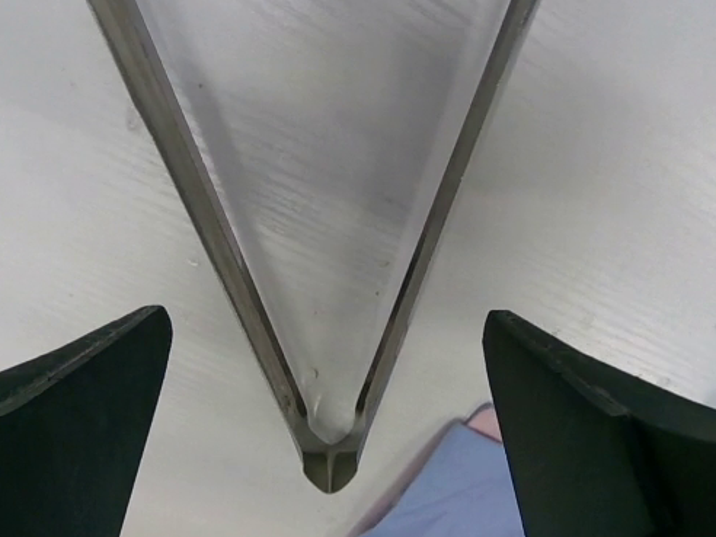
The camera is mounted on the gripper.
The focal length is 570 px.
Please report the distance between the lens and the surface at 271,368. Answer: 22.2 centimetres
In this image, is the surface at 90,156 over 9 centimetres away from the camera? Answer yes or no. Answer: yes
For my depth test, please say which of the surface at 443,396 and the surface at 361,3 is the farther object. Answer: the surface at 443,396
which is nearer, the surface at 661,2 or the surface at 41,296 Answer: the surface at 661,2
